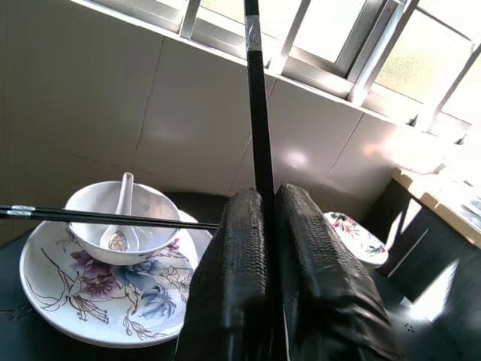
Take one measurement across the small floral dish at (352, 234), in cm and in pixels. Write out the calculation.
Actual span ≈ 13.1 cm
Opposite edges: (328, 212), (383, 262)
Apparent span = √((383 - 328)² + (262 - 212)²) = 74 px
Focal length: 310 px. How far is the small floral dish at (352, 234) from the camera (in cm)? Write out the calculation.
Depth = focal length · actual span / apparent span = 310 · 13.1 / 74 = 54.9 cm
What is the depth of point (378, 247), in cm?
56.5
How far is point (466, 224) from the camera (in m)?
0.524
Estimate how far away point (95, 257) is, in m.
0.337
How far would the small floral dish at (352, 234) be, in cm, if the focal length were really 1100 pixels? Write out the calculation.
Depth = focal length · actual span / apparent span = 1100 · 13.1 / 74 = 194.7 cm
